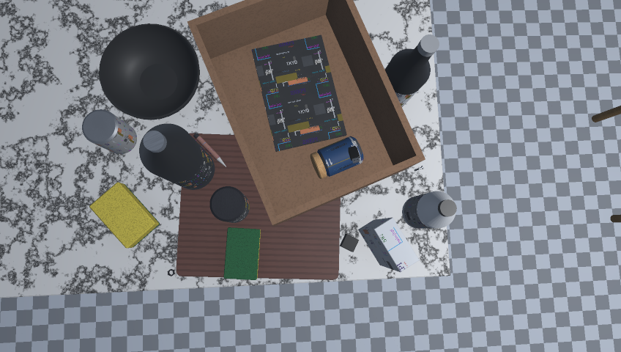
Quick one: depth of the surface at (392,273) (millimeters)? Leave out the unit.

984

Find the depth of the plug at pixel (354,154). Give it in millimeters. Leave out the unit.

924

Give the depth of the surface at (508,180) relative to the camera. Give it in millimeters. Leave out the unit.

1713

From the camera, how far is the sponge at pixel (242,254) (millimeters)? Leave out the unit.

942

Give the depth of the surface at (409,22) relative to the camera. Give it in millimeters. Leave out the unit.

1053

